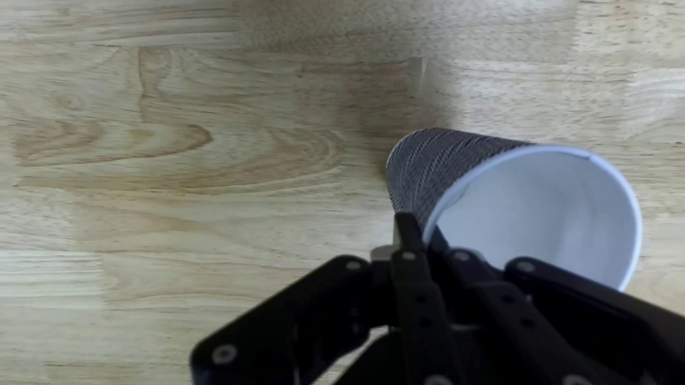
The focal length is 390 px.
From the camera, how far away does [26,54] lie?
268 millimetres

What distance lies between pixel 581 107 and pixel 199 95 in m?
0.267

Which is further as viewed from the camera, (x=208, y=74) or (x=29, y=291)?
(x=29, y=291)

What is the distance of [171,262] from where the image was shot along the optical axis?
1.011 feet

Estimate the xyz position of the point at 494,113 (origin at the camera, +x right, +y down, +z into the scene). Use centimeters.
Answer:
(10.5, -5.7, 27.7)

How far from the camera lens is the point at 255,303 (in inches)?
12.48

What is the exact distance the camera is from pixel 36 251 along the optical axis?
0.306 meters

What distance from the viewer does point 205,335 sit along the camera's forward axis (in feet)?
1.066

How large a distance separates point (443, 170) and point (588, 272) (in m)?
0.083

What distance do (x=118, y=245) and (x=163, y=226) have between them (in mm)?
40

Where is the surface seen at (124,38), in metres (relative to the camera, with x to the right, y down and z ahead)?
(-0.149, -0.105, 0.265)

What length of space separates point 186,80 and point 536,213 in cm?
24.0

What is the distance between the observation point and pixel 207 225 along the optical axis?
0.300m

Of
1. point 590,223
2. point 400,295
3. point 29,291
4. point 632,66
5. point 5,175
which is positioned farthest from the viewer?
point 29,291

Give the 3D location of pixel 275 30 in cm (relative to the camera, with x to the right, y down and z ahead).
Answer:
(-4.6, -11.0, 26.3)

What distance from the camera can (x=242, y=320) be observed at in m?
0.097

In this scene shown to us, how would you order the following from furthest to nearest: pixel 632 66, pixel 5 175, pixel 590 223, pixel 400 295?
pixel 5 175 > pixel 632 66 > pixel 590 223 > pixel 400 295

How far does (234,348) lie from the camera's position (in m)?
0.087

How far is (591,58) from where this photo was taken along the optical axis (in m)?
0.266

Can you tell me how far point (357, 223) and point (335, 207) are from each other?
0.021 meters

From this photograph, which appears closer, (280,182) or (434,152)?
(434,152)

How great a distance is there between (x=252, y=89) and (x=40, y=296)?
24.2 cm

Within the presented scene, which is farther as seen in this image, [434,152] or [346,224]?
[346,224]
